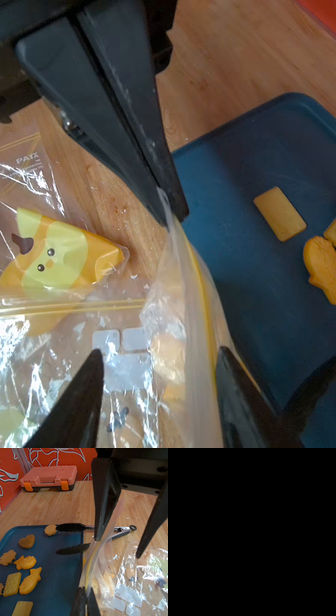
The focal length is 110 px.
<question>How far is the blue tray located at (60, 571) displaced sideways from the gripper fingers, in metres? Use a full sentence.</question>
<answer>I need to move sideways to line up with the blue tray located at (60, 571), and the move is 0.068 m left.</answer>
